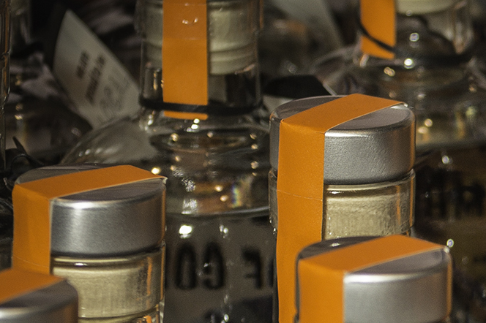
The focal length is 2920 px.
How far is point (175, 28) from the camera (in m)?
0.811
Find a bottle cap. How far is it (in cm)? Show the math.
Pixel: (392, 289)
Opposite edges: (298, 283), (449, 297)
Size in the image = √((449 − 298)² + (297 − 283)²) = 152 px
Actual size ≈ 3.2 cm
Depth = focal length × actual size ÷ size in the image = 2920 × 3.2 ÷ 152 = 61.5 cm
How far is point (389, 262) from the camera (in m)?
0.624
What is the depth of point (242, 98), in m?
0.846
